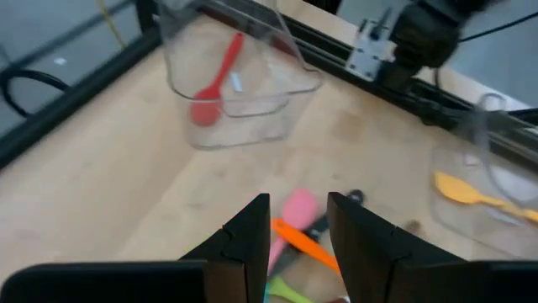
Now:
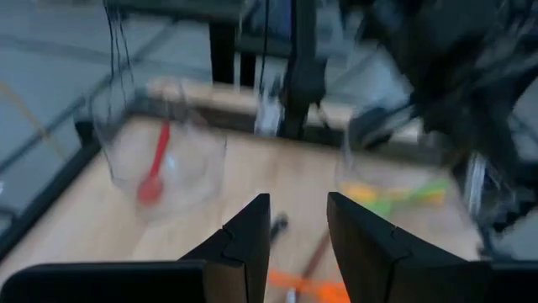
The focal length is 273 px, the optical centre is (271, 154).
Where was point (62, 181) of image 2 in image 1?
[111, 70]
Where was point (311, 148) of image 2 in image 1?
[407, 115]
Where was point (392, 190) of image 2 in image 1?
[501, 201]
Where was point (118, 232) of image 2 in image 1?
[162, 151]
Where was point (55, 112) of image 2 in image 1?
out of view
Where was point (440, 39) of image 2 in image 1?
moved
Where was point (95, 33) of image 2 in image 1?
out of view
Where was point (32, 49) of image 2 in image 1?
out of view
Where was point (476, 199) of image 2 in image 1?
out of view
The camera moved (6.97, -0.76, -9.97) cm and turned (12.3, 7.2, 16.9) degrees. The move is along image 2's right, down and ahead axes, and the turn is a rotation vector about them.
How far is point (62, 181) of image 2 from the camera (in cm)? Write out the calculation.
In image 1: (111, 70)
Lens distortion: small
Without the rotation = (111, 70) rotated by (-12.3, -7.2, -16.9) degrees = (56, 183)
Shift in x = 56 − 62 = -6 px, too small to triangulate
Depth ≈ 44.5 cm
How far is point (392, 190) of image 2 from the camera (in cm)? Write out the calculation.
In image 1: (501, 201)
Lens distortion: small
Without the rotation = (501, 201) rotated by (-12.3, -7.2, -16.9) degrees = (466, 194)
Shift in x = 466 − 392 = 74 px
Pixels from centre = 466 − 271 = 195 px
Depth = (focal length × move right − pixels from centre × move ahead) / shift = (273 × 6.97 − 195 × (-9.97)) / 74 = (1902.81 − (-1944.15)) / 74 = 3846.96 / 74 = 52.0 cm
